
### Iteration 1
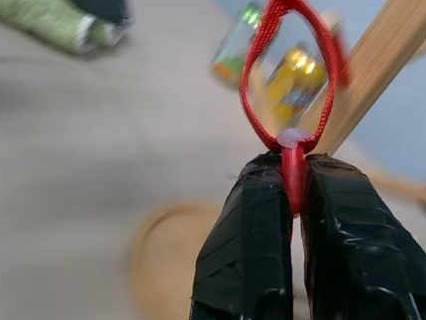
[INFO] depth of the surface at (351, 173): 7.7 cm
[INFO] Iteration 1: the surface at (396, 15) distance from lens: 16.4 cm

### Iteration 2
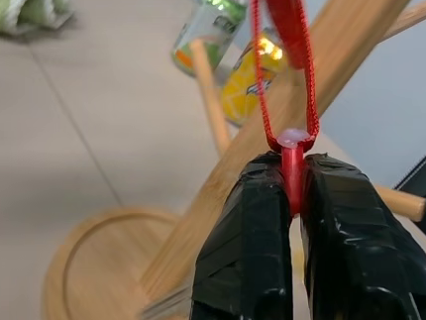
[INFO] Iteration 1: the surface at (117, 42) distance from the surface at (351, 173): 44.7 cm
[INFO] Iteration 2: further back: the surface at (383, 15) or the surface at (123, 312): the surface at (123, 312)
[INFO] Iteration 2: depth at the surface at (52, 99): 33.7 cm
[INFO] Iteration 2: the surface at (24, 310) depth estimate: 21.1 cm
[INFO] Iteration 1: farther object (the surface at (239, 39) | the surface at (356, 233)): the surface at (239, 39)
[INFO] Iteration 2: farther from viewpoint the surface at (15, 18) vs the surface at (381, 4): the surface at (15, 18)
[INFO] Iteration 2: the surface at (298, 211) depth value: 8.9 cm
